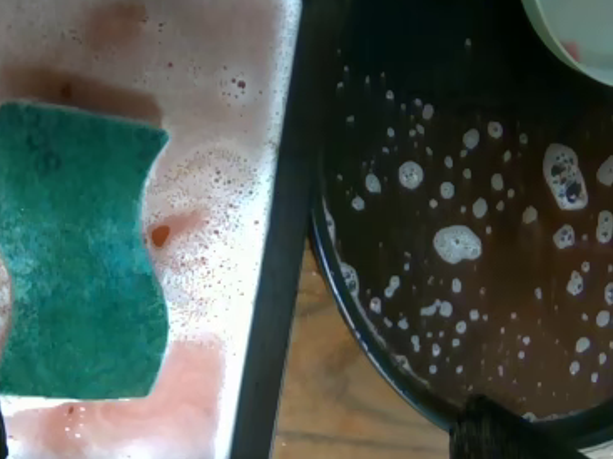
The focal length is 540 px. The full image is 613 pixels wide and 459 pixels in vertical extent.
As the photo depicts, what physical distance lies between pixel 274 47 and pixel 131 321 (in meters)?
0.144

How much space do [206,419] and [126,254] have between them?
91 mm

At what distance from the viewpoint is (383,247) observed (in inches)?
11.57

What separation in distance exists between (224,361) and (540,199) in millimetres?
212

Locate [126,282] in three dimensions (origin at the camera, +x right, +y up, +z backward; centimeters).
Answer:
(-7.5, -2.2, -21.6)

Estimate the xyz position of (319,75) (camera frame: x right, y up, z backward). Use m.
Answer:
(0.005, 0.075, -0.268)

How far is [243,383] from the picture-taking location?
0.259 metres

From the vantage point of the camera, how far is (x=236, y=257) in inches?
10.05

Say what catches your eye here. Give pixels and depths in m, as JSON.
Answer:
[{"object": "wavy teal sponge", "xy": [75, 254], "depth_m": 0.205}]

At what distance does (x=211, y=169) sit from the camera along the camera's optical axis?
24.8 cm

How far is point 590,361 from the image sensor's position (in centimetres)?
36.6

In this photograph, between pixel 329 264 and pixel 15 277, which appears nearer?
pixel 15 277

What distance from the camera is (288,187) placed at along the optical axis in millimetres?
265

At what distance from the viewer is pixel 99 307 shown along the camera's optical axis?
0.210 meters

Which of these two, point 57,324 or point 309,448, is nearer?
point 57,324

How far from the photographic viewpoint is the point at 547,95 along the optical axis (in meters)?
0.340

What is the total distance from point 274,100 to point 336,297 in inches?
3.96

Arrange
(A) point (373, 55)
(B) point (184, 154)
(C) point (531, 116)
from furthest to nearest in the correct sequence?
(C) point (531, 116), (A) point (373, 55), (B) point (184, 154)
